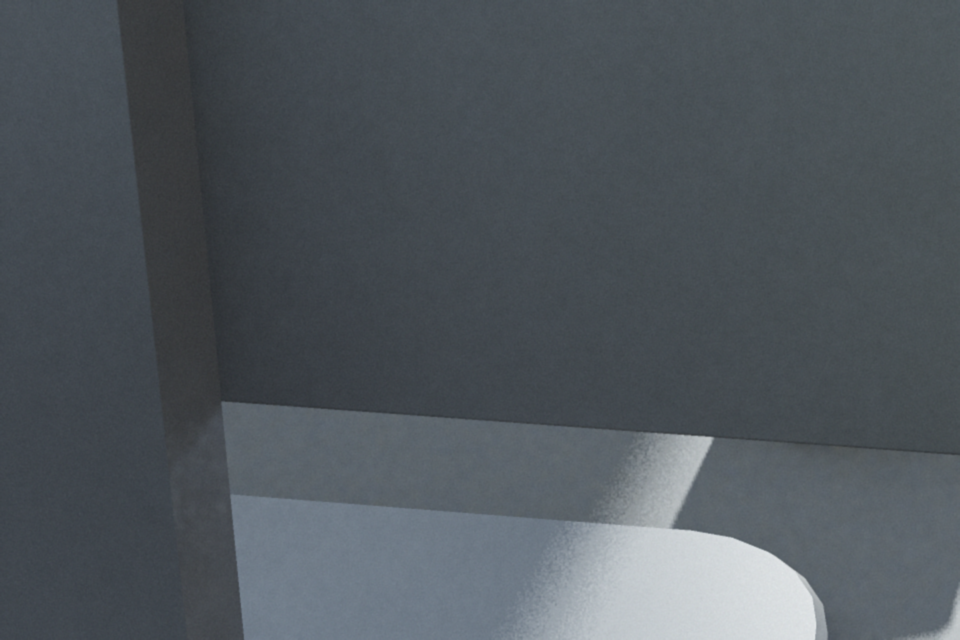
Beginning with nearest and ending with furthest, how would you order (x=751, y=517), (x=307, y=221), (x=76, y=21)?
(x=76, y=21)
(x=307, y=221)
(x=751, y=517)

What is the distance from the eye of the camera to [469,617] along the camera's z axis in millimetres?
449

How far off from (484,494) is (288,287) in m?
0.153

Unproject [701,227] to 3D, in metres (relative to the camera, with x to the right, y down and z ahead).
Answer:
(0.028, -0.012, 0.335)

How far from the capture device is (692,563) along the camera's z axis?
18.12 inches

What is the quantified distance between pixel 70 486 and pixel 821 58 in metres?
0.111

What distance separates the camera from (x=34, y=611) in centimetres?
35.3

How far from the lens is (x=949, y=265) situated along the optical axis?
1.089 feet

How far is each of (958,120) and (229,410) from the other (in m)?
0.234

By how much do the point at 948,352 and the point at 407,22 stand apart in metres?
0.082

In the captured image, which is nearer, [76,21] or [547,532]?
[76,21]

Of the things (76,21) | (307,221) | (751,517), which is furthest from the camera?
(751,517)

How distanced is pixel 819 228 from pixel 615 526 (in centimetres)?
14.8

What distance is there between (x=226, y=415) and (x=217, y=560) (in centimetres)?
15.9

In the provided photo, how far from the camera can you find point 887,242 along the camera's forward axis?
13.05 inches

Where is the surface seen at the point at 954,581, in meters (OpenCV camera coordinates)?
(0.085, 0.047, 0.470)

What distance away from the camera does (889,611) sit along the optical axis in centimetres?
46.3

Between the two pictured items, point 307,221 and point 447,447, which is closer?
point 307,221

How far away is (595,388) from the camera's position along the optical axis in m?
0.351

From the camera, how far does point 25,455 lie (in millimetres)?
339

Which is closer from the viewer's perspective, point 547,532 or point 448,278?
point 448,278

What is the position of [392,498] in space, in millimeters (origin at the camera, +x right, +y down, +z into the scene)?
(-17, 34, 496)

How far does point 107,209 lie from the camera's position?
317 mm
